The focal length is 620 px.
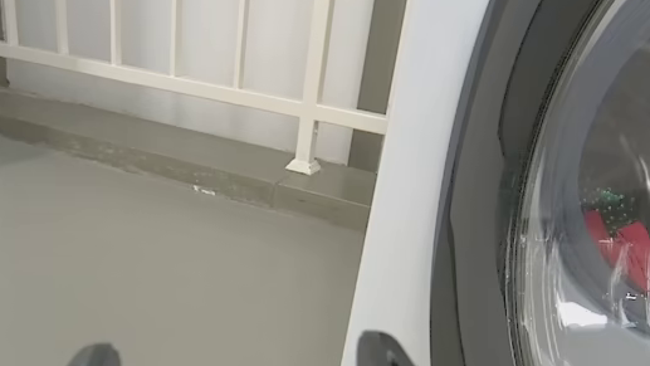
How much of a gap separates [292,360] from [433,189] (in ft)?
1.38

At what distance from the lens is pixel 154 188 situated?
4.259 ft

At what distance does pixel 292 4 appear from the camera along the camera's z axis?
1208mm

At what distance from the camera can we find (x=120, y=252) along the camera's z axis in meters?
1.03

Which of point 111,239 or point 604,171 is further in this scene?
point 111,239

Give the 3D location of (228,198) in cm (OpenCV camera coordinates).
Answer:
(-20.5, 3.3, 129.9)

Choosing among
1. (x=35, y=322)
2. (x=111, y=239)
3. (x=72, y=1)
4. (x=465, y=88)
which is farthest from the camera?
(x=72, y=1)

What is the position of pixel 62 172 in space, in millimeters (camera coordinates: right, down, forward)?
(-570, -23, 1301)

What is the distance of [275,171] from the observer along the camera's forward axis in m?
1.30

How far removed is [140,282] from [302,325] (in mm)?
268

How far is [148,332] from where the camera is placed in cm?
84.2

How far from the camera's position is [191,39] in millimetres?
1291

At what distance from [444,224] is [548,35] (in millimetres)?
156

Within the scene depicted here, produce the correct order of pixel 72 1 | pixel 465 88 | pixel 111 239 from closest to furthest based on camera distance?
1. pixel 465 88
2. pixel 111 239
3. pixel 72 1

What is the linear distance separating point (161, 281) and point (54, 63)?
0.69 m

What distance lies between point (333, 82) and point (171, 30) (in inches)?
14.03

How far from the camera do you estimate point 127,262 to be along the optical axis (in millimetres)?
1005

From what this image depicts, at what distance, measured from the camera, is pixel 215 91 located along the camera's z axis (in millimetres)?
1294

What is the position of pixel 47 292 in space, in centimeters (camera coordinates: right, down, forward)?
(-41.8, 16.4, 88.4)

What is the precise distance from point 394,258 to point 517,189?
0.12m

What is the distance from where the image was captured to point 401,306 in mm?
560

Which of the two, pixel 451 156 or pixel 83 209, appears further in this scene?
pixel 83 209

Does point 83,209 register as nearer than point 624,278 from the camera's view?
No
